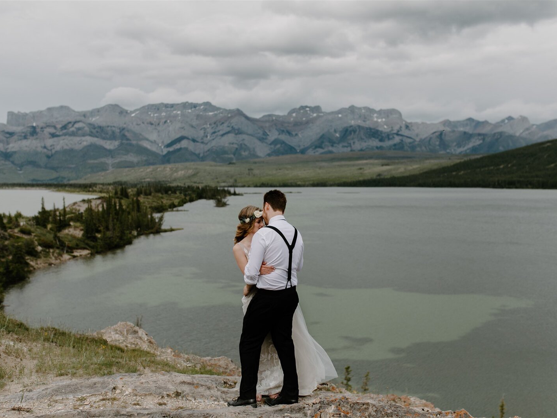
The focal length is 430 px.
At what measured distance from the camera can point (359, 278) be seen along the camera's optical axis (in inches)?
1229

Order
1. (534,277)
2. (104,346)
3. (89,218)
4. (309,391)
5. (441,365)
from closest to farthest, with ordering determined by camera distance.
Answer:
(309,391) → (104,346) → (441,365) → (534,277) → (89,218)

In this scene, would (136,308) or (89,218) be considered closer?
(136,308)

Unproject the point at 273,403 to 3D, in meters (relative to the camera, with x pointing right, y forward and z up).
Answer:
(-0.09, 6.83, -3.08)

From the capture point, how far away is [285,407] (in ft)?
21.4

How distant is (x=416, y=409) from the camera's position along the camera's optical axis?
22.3 ft

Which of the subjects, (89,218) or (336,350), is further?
(89,218)

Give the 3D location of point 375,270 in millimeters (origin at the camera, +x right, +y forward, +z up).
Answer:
(7651, 33930, -4855)

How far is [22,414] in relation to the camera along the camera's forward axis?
6295 millimetres

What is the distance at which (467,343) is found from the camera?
19.0 metres

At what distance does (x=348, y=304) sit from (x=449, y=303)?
19.3 ft

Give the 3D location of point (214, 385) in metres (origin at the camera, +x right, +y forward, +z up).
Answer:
(-1.20, 8.18, -3.34)

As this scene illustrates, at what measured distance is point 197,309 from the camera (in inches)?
953

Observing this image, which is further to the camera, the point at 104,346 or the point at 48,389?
the point at 104,346

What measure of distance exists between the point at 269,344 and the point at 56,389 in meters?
3.66

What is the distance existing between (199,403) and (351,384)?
9.47m

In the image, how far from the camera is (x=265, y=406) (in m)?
6.71

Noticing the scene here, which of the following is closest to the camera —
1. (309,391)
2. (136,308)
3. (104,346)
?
(309,391)

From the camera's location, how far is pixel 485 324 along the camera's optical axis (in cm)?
2144

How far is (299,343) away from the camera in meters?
7.19

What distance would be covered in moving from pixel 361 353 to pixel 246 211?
1317 cm

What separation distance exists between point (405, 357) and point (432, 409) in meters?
10.5

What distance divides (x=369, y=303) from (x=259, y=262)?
66.2ft
